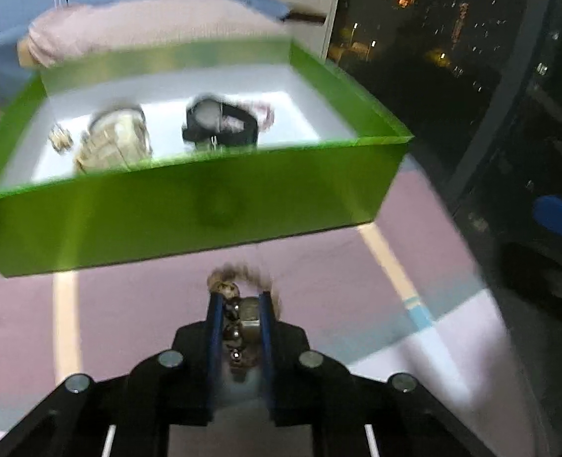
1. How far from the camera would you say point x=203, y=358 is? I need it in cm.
approx. 8.4 centimetres
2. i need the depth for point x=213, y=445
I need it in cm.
approx. 11.4 centimetres
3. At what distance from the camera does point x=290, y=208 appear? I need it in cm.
approx. 17.6 centimetres
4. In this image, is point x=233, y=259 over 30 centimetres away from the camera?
nope
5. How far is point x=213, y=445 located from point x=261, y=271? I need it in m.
approx. 0.103 metres
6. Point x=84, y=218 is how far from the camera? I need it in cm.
approx. 13.0 centimetres
